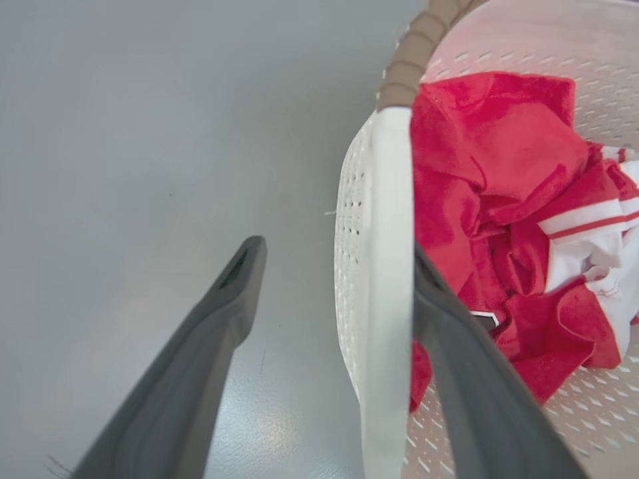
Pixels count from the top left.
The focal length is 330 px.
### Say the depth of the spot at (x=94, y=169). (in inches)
7.9 in

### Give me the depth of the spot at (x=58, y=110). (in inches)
7.6 in

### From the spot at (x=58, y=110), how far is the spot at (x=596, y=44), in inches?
11.5 in

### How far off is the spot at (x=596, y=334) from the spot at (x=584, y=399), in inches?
1.8 in

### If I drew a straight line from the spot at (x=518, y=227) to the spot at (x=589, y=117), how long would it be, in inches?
3.4 in

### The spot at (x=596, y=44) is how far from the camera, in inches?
5.4 in

